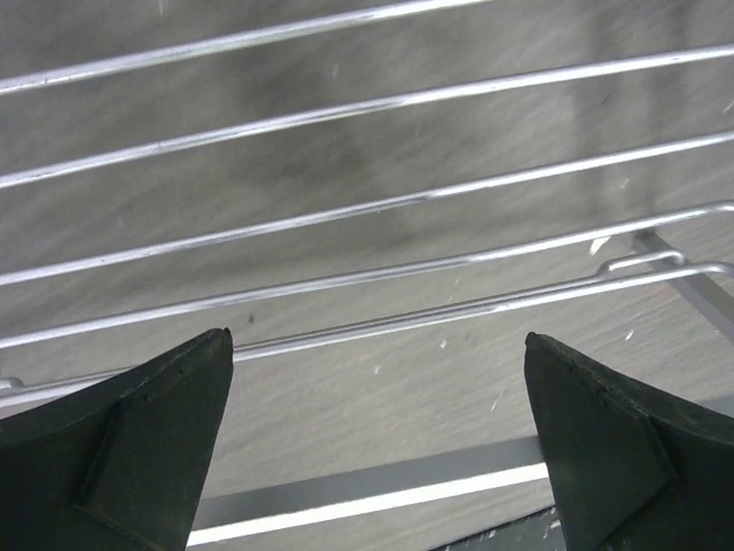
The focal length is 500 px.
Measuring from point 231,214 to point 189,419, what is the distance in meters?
0.093

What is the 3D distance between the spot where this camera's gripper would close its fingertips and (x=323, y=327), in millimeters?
79

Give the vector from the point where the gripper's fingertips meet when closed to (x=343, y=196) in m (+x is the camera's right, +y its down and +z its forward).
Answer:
(-0.012, -0.049, 0.041)

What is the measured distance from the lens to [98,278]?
201 millimetres

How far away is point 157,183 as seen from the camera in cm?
18.1

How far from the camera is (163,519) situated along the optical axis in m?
0.104

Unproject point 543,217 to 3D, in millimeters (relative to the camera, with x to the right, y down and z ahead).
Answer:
(73, -24, 202)

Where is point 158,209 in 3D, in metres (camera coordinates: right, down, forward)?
(-0.077, -0.025, 0.186)

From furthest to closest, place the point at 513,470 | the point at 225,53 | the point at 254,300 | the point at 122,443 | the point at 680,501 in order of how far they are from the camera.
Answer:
the point at 254,300 > the point at 225,53 > the point at 513,470 > the point at 122,443 > the point at 680,501

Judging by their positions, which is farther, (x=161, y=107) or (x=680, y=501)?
(x=161, y=107)

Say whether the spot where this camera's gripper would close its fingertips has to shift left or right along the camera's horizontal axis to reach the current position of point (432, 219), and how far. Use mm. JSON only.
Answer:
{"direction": "right", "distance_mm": 23}

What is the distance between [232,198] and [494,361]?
14.7cm

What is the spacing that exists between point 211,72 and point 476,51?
87 mm

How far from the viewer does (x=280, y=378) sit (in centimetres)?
24.0

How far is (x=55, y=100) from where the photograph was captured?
16.3 cm

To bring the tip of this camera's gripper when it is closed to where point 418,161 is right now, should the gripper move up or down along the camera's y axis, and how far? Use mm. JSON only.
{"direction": "up", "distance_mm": 61}

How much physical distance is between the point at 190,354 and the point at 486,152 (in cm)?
12.6

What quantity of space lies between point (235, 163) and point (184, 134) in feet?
0.063

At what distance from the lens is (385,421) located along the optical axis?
0.264m

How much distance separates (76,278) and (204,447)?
113mm

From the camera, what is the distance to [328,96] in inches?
6.64

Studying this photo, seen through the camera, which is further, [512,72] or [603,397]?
[512,72]

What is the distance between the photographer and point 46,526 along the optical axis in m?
0.069

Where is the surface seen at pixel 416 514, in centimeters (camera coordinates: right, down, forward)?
(3.3, 15.5, 31.8)

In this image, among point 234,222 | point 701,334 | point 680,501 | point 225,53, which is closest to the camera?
point 680,501

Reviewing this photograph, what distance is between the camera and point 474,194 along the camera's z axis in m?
0.194

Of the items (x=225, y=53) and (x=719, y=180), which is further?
(x=719, y=180)
